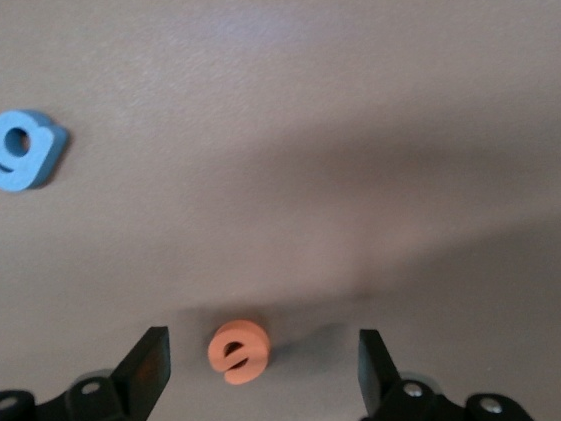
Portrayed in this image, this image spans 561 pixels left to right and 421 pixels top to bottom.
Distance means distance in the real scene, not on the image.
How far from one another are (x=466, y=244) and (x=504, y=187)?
27mm

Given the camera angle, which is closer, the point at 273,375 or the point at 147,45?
the point at 147,45

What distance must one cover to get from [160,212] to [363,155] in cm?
8.6

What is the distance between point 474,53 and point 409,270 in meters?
0.087

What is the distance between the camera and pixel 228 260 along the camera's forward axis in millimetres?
165

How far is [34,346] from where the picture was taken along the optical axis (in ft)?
0.603

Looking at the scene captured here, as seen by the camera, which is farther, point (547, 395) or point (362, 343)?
point (547, 395)

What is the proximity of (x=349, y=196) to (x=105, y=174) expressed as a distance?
100 mm

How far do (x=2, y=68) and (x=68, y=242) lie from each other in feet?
0.244

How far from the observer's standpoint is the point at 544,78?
0.448 ft

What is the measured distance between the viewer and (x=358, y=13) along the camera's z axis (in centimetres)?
13.8

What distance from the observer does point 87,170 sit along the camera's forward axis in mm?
161

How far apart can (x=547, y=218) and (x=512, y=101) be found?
4.8 cm

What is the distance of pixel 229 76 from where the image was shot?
0.147 metres

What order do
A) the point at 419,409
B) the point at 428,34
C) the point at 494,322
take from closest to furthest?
the point at 419,409
the point at 428,34
the point at 494,322

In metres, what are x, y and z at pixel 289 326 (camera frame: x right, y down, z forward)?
(0.004, 0.050, 0.169)

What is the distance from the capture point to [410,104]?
14.3 cm

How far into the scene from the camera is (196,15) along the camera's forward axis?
0.143m

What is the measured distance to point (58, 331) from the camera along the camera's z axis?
181mm

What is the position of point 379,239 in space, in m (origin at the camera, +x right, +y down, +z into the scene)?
(0.040, 0.012, 0.156)

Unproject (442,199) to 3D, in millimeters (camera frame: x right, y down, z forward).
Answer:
(64, -4, 150)

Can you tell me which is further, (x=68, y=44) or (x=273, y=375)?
(x=273, y=375)

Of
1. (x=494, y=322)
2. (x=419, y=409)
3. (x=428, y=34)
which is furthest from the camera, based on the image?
(x=494, y=322)
